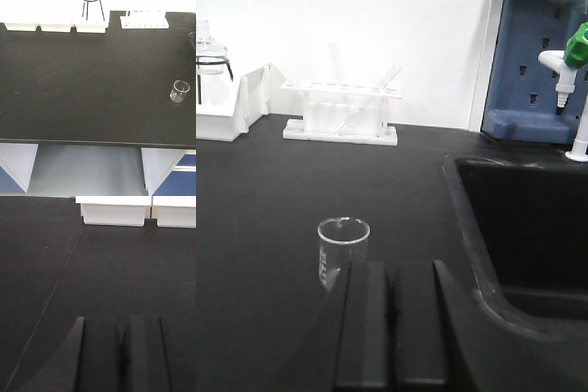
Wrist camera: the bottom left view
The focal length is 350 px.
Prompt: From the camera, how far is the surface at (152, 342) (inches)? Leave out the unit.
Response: 3.9

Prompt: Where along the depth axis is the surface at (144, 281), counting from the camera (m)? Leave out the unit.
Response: 0.532

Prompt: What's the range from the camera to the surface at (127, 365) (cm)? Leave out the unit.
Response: 9.2

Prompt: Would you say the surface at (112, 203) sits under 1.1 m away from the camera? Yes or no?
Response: Yes

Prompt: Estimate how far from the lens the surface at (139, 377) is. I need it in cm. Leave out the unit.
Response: 8.6

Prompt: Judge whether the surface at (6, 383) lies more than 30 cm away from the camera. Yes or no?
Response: Yes

